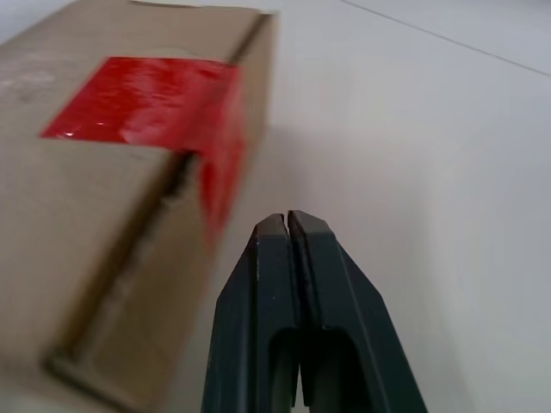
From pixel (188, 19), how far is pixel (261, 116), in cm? 5.1
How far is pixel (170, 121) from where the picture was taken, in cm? 9.4
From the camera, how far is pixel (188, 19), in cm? 13.9
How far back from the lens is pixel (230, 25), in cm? 13.6
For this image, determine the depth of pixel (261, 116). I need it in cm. 16.4
